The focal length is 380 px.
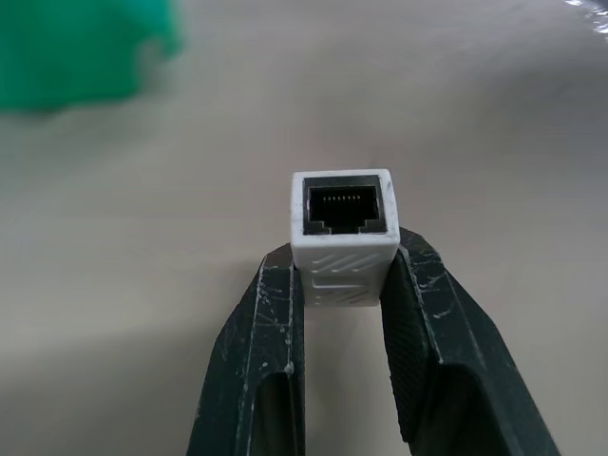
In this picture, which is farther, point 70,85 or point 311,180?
point 70,85

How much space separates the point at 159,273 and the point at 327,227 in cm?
6.0

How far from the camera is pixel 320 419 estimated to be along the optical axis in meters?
0.075

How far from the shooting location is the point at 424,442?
6.6 cm

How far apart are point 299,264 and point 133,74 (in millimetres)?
117

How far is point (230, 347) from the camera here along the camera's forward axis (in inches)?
2.43

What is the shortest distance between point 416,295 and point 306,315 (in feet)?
0.119

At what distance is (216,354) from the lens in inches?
2.41

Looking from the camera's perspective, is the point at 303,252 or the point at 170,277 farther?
the point at 170,277

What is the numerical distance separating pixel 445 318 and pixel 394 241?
17 mm

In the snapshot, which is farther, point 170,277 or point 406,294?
point 170,277

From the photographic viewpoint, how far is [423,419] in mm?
64

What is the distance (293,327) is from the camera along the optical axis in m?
0.064

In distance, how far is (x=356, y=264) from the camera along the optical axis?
79mm

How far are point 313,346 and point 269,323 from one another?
0.029 metres

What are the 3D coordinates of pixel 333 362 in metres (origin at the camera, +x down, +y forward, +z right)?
(0.031, 0.086, 0.007)

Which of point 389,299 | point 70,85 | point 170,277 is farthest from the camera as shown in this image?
point 70,85

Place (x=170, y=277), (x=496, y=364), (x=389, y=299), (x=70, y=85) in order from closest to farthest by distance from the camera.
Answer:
(x=496, y=364)
(x=389, y=299)
(x=170, y=277)
(x=70, y=85)

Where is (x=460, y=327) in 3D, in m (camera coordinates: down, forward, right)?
(0.016, 0.061, 0.025)

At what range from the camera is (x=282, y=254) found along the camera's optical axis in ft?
0.271

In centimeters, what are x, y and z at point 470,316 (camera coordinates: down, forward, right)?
(1.5, 6.2, 2.8)

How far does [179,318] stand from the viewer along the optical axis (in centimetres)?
10.2
